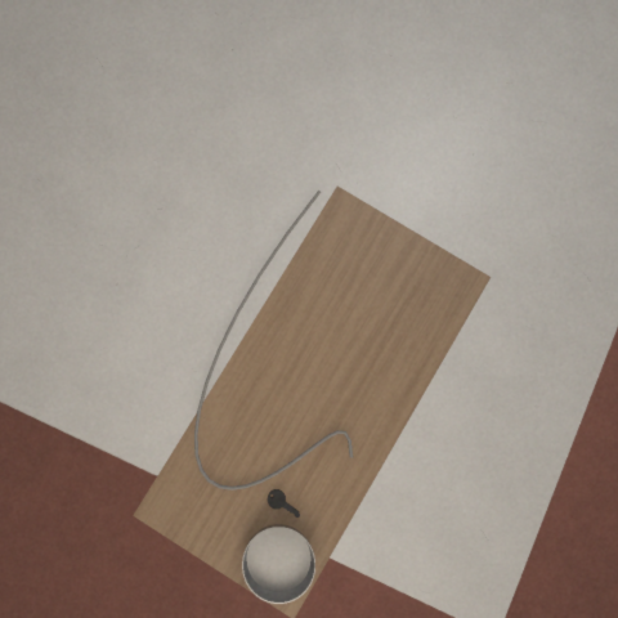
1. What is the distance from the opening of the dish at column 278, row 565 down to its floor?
about 0.5 in
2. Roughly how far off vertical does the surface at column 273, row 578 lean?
about 90 degrees
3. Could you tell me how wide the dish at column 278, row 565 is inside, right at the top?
about 2.9 in
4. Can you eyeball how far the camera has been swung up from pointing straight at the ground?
about 7 degrees
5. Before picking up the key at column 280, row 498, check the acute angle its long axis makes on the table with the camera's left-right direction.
about 45 degrees
